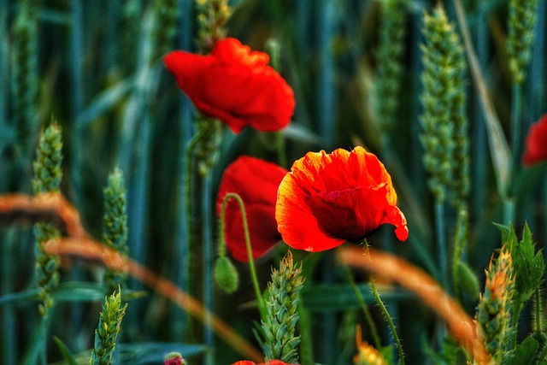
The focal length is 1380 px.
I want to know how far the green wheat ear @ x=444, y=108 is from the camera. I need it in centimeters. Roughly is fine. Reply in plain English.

Along the camera's viewing axis, the green wheat ear @ x=444, y=108 is 75 cm out.

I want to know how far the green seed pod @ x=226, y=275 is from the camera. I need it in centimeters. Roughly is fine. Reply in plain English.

Along the camera's viewing axis, the green seed pod @ x=226, y=275 is 66 cm out.

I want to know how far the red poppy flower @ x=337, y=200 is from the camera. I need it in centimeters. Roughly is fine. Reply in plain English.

Along the camera's viewing axis, the red poppy flower @ x=337, y=200 is 59 cm out.

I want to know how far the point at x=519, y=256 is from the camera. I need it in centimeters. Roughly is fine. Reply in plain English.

Along the camera's viewing axis, the point at x=519, y=256 is 59 cm out.

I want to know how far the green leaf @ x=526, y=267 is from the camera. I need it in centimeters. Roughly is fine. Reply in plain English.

Along the camera's viewing axis, the green leaf @ x=526, y=267 is 59 cm out.

